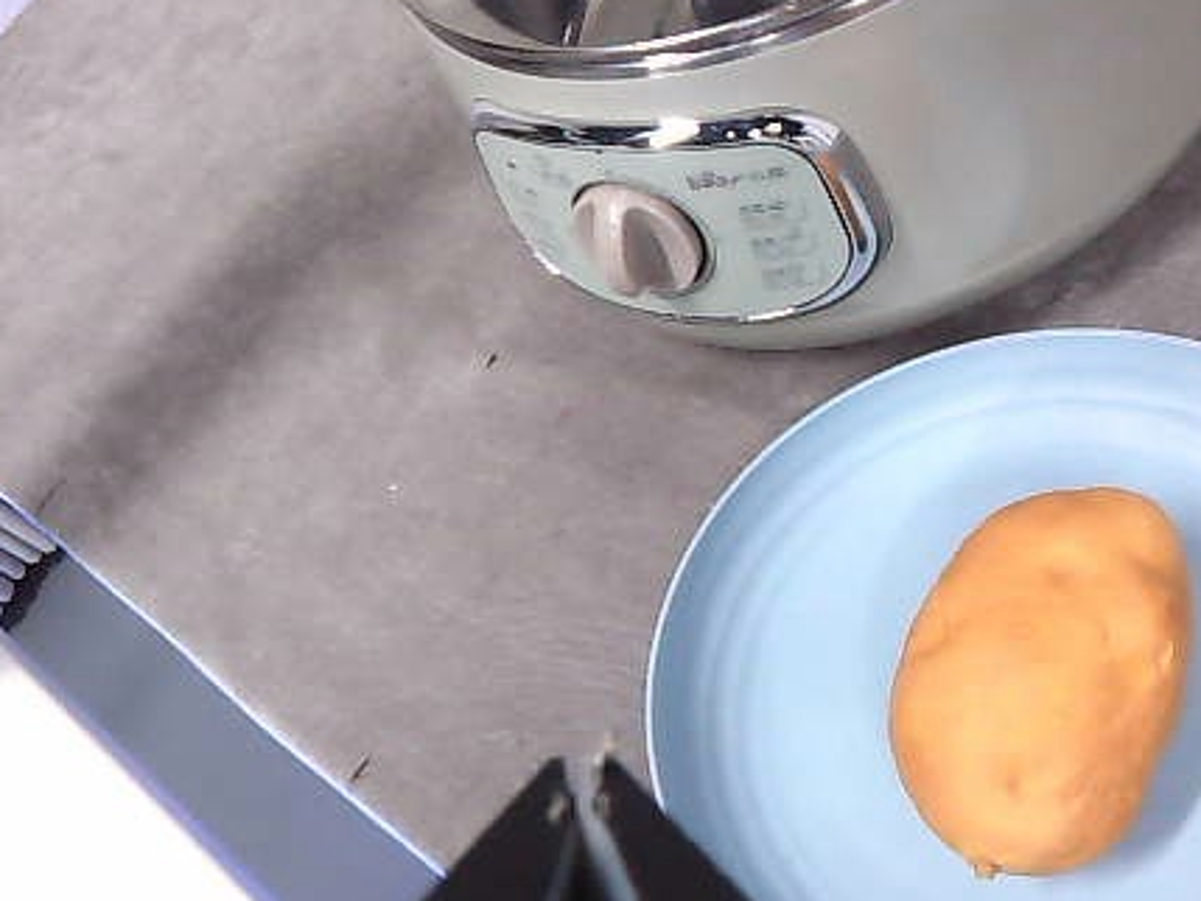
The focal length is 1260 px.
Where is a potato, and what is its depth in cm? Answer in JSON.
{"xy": [1037, 703], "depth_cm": 27.4}
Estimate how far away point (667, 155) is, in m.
0.321
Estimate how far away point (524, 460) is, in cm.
44.0
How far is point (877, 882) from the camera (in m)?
0.323
